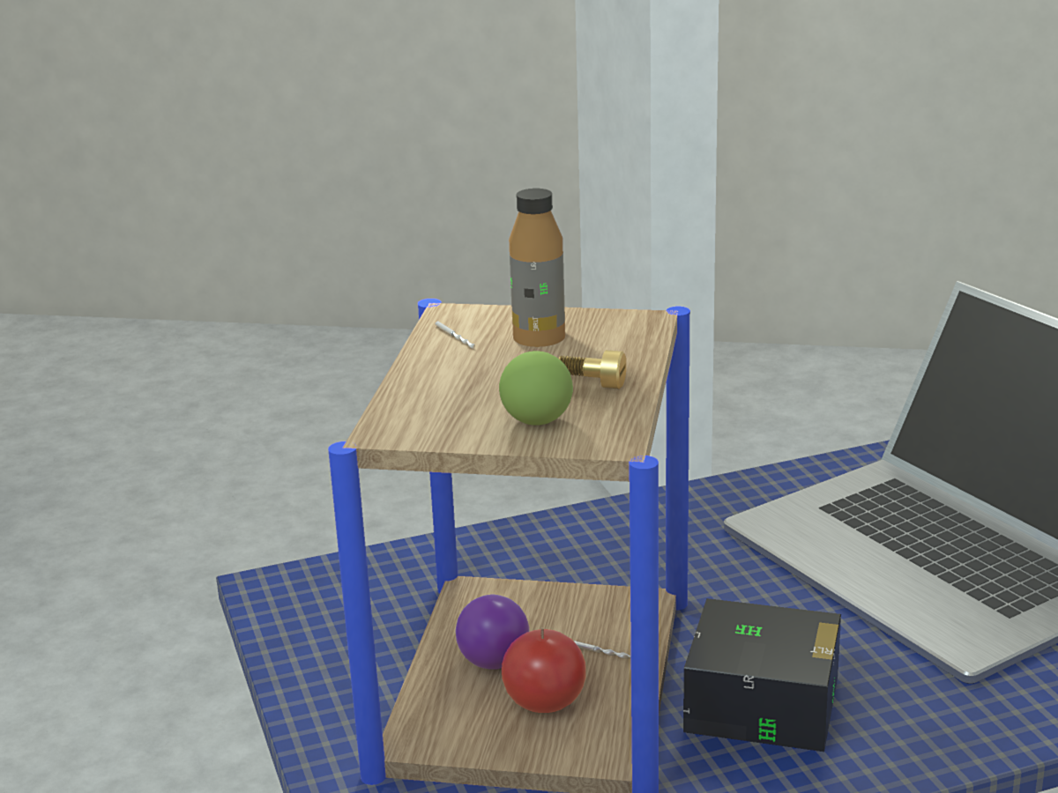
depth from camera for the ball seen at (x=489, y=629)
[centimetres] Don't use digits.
one hundred forty-one centimetres
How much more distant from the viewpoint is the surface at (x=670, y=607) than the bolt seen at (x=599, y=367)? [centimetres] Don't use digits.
twenty-five centimetres
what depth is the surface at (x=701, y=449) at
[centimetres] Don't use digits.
three hundred fifteen centimetres
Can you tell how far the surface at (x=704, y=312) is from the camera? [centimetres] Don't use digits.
three hundred three centimetres
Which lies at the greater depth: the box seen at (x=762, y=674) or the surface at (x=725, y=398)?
the surface at (x=725, y=398)
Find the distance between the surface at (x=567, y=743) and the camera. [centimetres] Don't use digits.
one hundred thirty-five centimetres
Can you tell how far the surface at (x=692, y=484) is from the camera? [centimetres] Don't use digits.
one hundred seventy-nine centimetres
